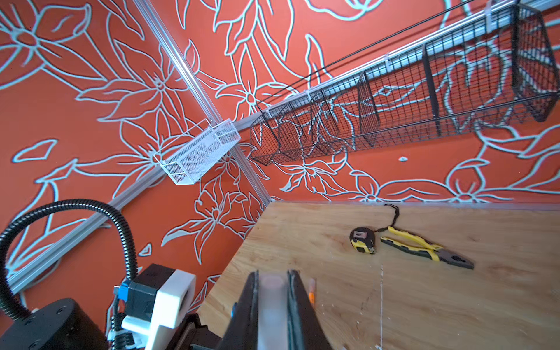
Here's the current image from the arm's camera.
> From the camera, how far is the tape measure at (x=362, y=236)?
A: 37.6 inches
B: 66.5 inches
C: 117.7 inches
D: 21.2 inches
D
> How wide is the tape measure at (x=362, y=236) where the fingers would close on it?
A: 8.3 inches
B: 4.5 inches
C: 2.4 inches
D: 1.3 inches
C
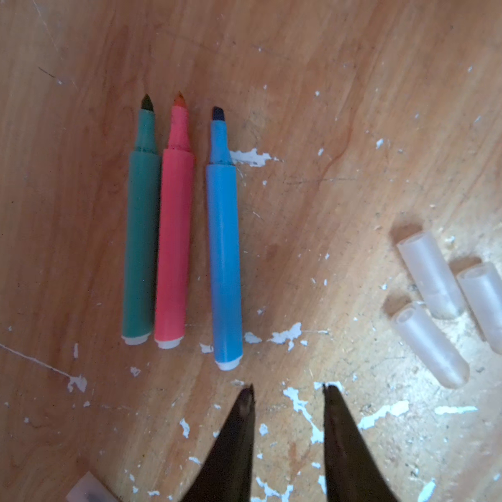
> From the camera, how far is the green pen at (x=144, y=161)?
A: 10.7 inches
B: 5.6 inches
B
